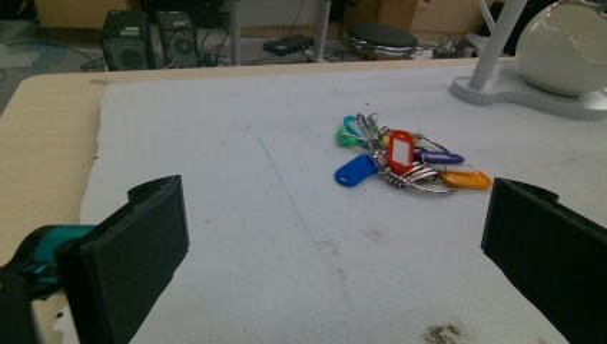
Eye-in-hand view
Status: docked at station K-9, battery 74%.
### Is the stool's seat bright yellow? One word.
No

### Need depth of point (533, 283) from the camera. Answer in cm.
About 7.6 cm.

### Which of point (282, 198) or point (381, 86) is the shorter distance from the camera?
Point (282, 198) sits closer.

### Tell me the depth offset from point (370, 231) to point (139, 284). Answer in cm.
Around -15.2 cm, I think.

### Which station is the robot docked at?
The robot is docked at station K-9.

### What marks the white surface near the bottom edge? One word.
Smudges

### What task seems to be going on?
Picking up a bunch of keys

